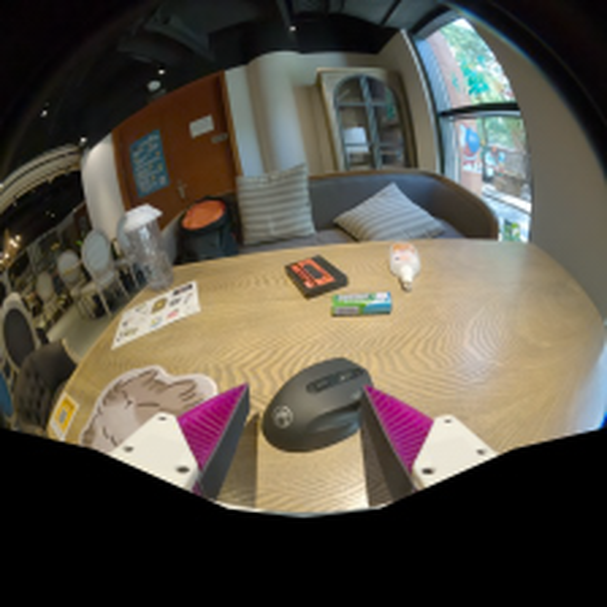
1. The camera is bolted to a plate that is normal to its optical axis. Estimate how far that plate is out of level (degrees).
57 degrees.
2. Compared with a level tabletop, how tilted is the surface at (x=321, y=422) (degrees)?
41 degrees.
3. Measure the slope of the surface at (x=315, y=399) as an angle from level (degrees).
12 degrees.
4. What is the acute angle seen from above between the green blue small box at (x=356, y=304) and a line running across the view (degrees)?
10 degrees.
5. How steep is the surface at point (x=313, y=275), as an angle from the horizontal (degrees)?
0 degrees.
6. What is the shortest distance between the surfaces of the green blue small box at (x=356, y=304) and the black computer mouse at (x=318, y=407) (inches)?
4 inches.
